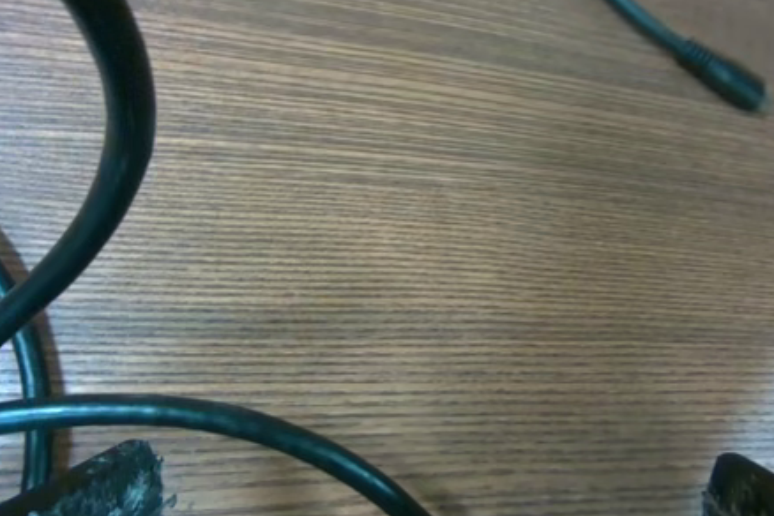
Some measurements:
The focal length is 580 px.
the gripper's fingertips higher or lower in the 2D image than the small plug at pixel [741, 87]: lower
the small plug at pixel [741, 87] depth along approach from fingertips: 7in
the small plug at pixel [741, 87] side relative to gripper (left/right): right
